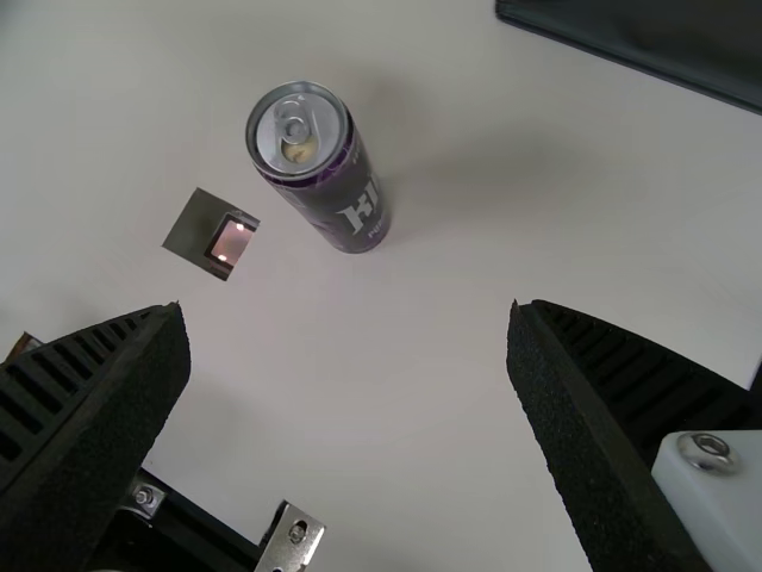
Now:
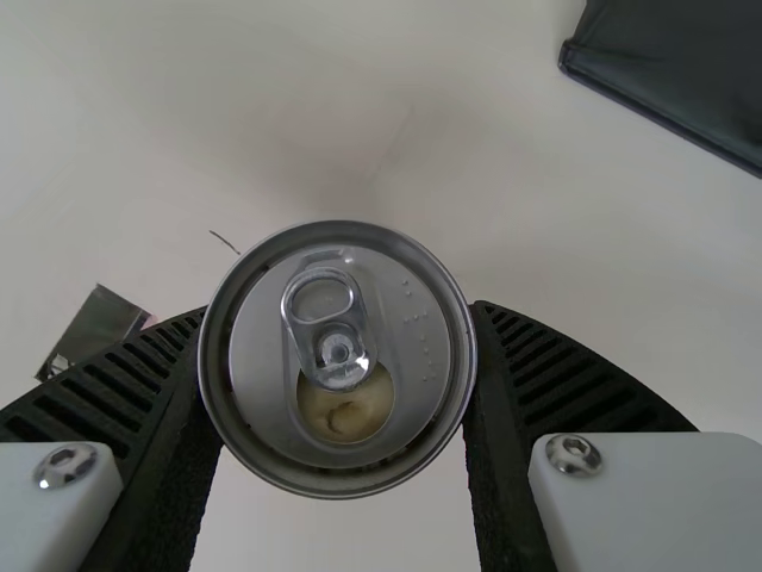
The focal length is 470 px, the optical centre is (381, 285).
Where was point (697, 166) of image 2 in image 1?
[605, 73]
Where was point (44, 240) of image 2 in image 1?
[166, 164]
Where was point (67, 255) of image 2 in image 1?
[179, 172]
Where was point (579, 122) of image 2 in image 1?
[514, 53]
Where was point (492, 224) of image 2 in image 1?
[452, 128]
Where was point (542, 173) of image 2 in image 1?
[488, 90]
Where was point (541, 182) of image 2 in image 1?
[487, 97]
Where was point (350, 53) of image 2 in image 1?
[353, 27]
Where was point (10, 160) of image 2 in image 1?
[146, 119]
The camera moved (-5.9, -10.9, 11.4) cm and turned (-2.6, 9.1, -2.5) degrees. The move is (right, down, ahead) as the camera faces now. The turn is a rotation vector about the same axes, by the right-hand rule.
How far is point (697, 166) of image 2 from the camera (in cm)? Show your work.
Match in image 1: (605, 73)
Lens distortion: small
With the camera's turn undone = (605, 73) rotated by (2.6, -9.1, 2.5) degrees = (532, 69)
Shift in x = 532 - 697 = -165 px
Pixels from centre = 532 - 381 = 151 px
Depth = (focal length · move right - pixels from centre · move ahead) / shift = (470 · (-5.9) - 151 · 11.4) / (-165) = (-2773 - 1721.4) / (-165) = -4494.4 / (-165) = 27.2 cm
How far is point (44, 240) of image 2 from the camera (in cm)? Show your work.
Match in image 1: (166, 164)
Lens distortion: small
With the camera's turn undone = (166, 164) rotated by (2.6, -9.1, 2.5) degrees = (71, 116)
Shift in y = 116 - 240 = -124 px
Pixels from centre = 116 - 285 = -169 px
Depth = (focal length · move down - pixels from centre · move ahead) / shift = (470 · (-10.9) - (-169) · 11.4) / (-124) = (-5123 - (-1926.6)) / (-124) = -3196.4 / (-124) = 25.8 cm
